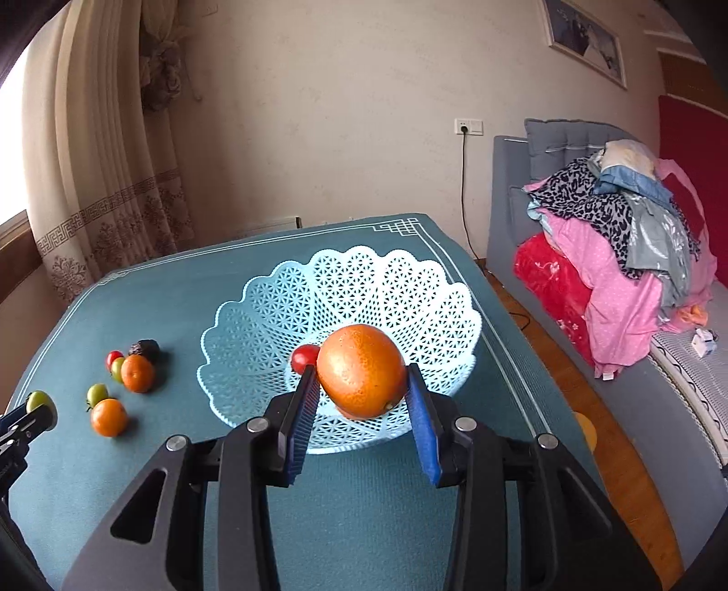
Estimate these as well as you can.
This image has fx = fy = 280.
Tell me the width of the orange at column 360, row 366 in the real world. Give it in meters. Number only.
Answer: 0.034
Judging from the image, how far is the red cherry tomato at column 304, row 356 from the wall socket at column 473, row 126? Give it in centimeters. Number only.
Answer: 159.7
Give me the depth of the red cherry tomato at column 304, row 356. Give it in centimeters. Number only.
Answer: 21.8
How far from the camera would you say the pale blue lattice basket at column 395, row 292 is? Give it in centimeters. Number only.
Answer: 27.8
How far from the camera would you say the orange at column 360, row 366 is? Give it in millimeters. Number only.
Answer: 104
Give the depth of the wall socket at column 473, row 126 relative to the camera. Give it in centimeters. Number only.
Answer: 124.9
